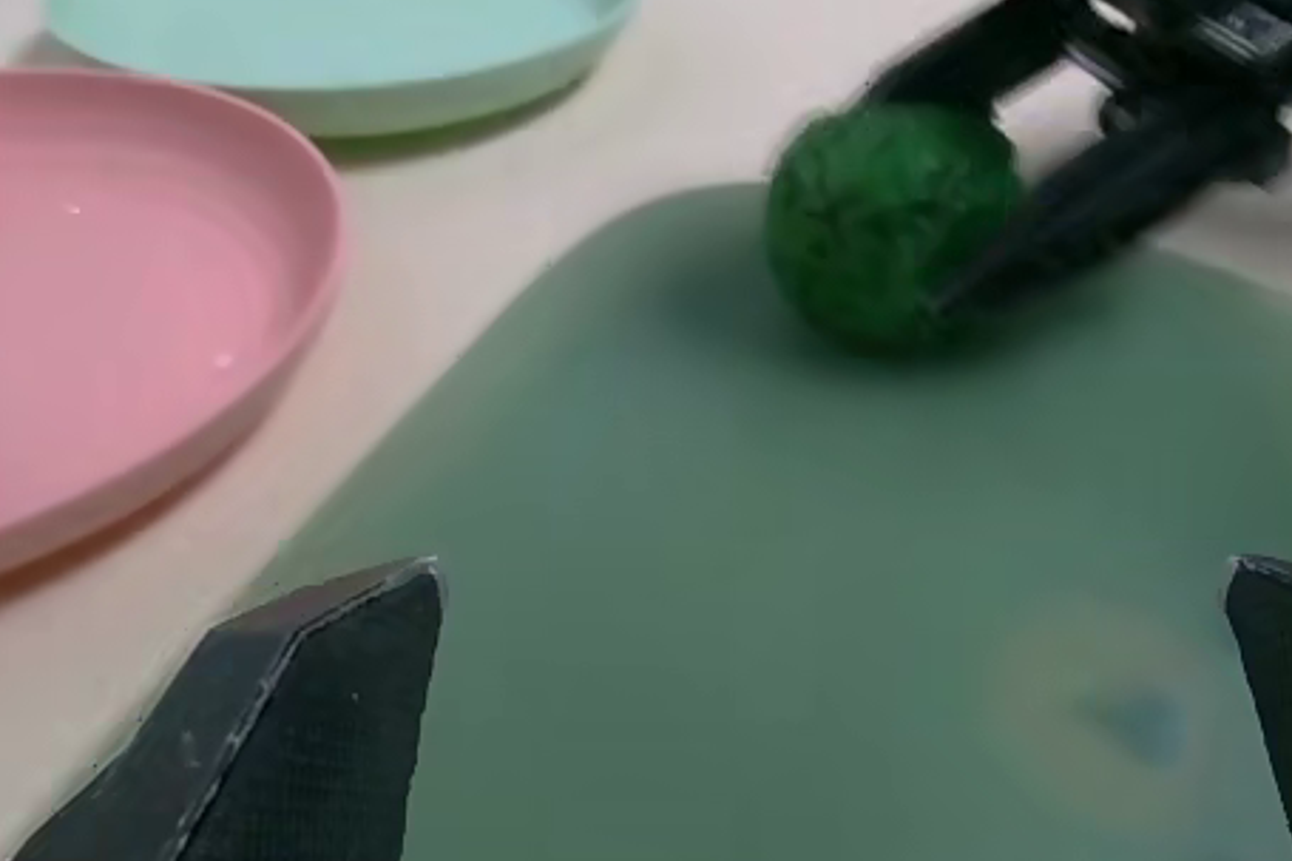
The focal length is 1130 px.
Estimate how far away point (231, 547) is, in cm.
21.8
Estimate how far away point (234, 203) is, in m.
0.296
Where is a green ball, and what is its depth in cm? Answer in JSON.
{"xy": [887, 194], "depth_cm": 23.1}
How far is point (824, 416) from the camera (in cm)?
24.3
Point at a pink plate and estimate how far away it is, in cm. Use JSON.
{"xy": [86, 265], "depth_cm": 27.7}
